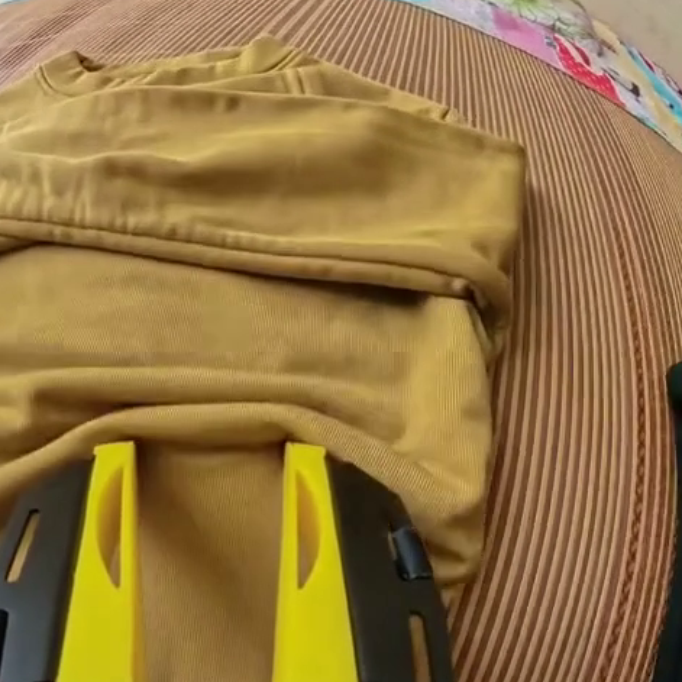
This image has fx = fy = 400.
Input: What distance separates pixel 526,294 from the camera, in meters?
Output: Around 0.243 m.
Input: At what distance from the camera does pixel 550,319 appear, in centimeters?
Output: Around 24.0 cm.
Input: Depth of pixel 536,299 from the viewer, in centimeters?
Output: Around 24.4 cm.
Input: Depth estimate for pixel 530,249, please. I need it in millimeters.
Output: Around 264 mm.
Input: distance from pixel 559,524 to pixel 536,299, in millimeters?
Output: Around 127 mm.
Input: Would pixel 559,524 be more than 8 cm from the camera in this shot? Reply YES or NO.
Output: YES.
